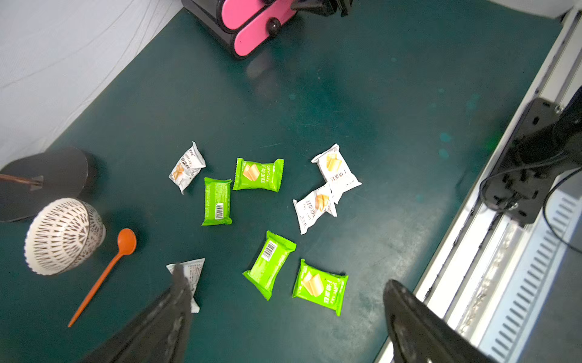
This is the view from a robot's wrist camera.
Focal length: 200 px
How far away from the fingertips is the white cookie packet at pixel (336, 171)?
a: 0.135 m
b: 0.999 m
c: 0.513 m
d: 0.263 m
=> d
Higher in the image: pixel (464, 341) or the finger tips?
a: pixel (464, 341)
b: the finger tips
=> b
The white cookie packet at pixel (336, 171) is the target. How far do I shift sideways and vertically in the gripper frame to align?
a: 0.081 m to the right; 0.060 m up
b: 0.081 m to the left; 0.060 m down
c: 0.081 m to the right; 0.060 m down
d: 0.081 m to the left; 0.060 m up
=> c
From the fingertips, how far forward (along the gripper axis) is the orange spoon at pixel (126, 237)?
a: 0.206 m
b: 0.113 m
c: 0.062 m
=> a
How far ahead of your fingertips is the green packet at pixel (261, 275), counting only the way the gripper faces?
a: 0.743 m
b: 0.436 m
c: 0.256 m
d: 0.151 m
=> d
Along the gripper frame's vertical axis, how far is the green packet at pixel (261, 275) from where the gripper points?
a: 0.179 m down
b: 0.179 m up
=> a
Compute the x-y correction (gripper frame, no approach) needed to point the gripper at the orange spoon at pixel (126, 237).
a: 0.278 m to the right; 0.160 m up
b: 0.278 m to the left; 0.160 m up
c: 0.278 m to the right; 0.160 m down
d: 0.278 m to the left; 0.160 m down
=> d
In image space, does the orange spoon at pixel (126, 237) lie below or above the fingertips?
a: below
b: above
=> b
